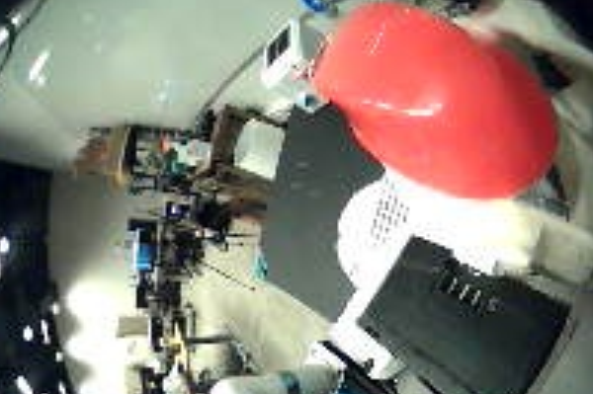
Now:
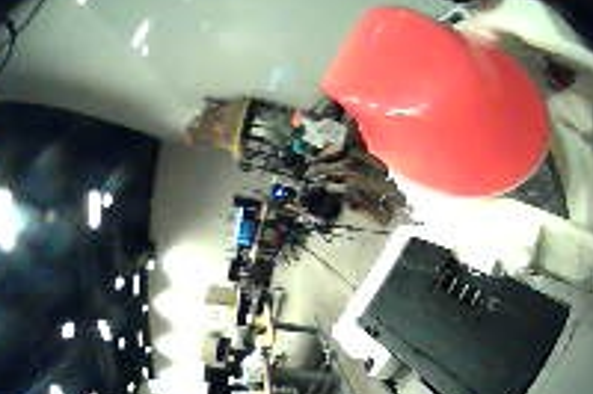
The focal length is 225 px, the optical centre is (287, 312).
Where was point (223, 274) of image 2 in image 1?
[131, 302]
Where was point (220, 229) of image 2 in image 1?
[121, 256]
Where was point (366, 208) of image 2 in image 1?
[248, 215]
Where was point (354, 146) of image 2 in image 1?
[222, 162]
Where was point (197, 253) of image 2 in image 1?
[97, 288]
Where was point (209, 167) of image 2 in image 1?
[95, 196]
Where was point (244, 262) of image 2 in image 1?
[149, 286]
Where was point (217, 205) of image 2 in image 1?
[110, 234]
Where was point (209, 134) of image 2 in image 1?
[94, 164]
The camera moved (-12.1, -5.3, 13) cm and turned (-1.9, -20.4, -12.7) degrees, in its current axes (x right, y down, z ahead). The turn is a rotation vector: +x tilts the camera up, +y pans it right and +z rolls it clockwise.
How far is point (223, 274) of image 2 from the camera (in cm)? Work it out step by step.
Match in image 1: (131, 302)
Lens distortion: too large to triangulate
Depth ≈ 568.0 cm
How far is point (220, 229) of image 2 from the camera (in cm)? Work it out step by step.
Match in image 1: (121, 256)
Lens distortion: too large to triangulate
Depth ≈ 521.5 cm
